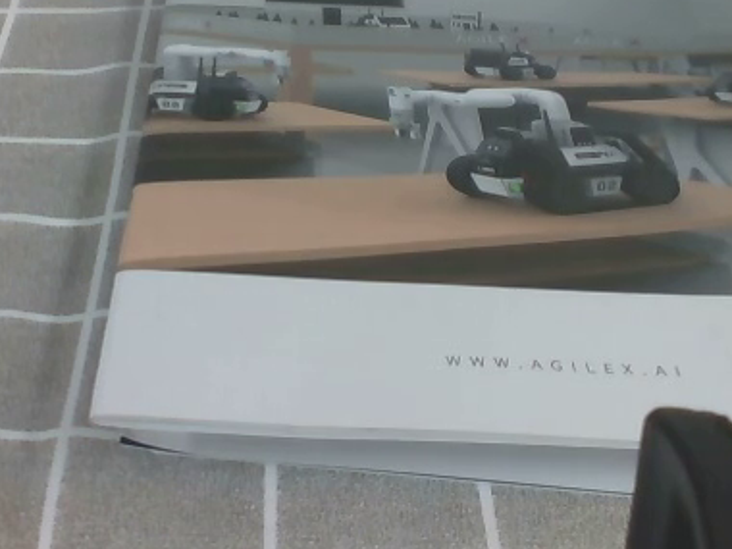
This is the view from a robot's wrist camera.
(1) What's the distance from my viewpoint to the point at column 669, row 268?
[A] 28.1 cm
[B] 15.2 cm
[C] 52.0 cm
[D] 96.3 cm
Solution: A
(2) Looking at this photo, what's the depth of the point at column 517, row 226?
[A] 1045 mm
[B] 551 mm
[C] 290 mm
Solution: C
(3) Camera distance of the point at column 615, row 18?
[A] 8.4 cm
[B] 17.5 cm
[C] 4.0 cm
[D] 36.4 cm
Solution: D
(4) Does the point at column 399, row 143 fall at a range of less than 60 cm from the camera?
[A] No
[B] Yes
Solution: B
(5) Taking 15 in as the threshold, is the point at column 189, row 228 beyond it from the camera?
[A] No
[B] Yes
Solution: A
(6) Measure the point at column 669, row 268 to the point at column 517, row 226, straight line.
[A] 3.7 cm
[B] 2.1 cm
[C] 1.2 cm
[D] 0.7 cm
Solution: A
